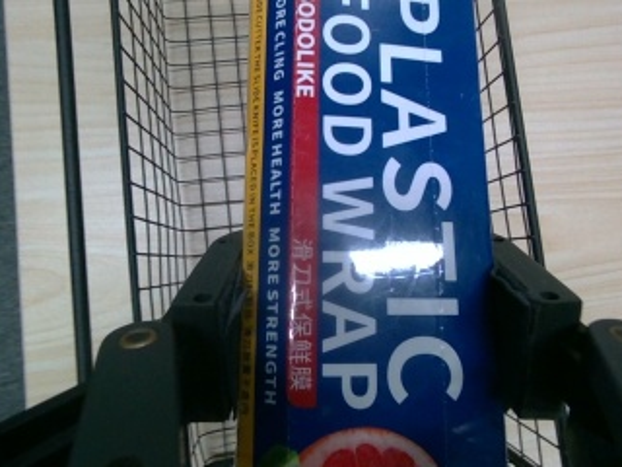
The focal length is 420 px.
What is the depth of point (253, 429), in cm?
7.5
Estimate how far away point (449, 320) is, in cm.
8.1
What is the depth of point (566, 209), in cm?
24.5
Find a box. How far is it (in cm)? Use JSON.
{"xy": [370, 366], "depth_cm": 7.7}
